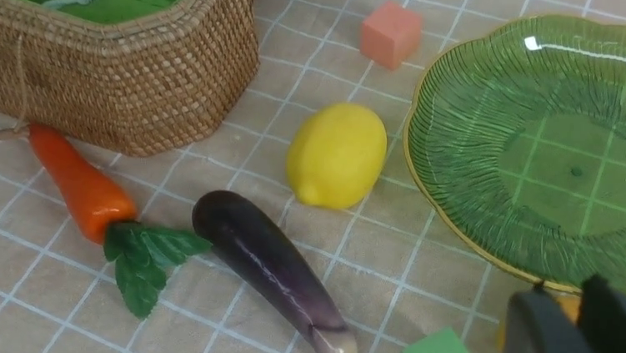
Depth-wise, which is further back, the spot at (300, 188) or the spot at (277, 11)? spot at (277, 11)
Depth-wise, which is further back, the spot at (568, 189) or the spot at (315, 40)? spot at (315, 40)
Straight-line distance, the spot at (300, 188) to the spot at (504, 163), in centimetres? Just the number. 16.0
